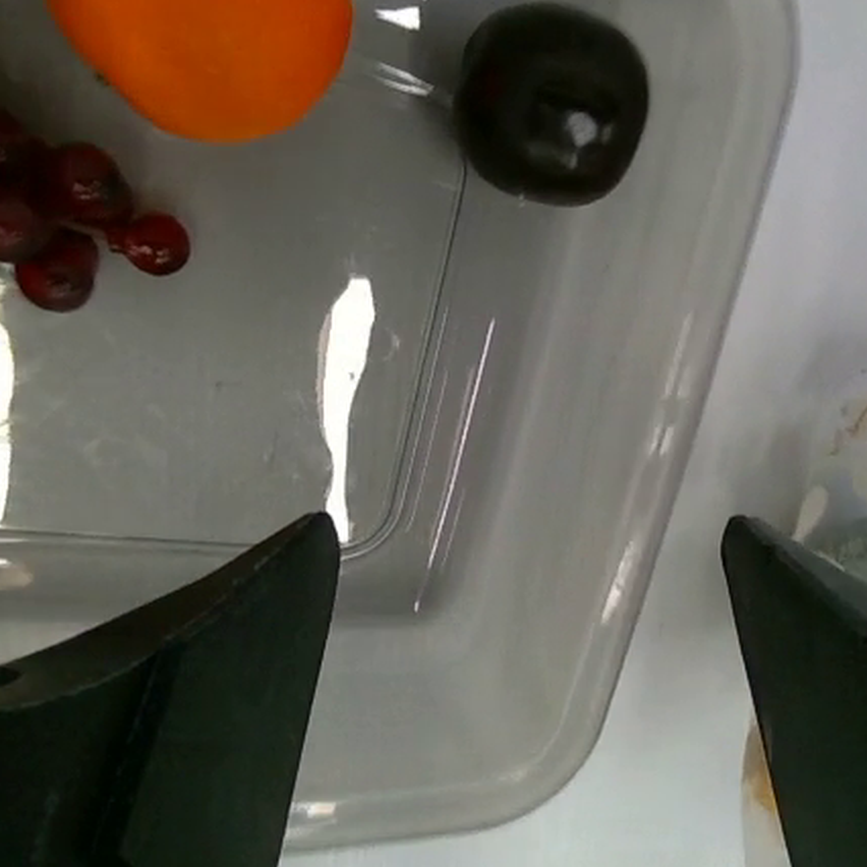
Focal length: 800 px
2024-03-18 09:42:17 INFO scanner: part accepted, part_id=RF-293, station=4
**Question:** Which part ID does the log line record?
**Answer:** RF-293

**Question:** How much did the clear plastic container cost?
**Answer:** The photo doesn't show what it cost, so I can't tell.

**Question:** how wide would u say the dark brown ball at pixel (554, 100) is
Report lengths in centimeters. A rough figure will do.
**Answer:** 6 centimeters

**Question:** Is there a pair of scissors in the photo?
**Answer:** No, there isn't.

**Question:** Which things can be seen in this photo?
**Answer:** A clear container, an orange rounded object, small dark red balls, a shiny blackish round object and dark gripper fingers.

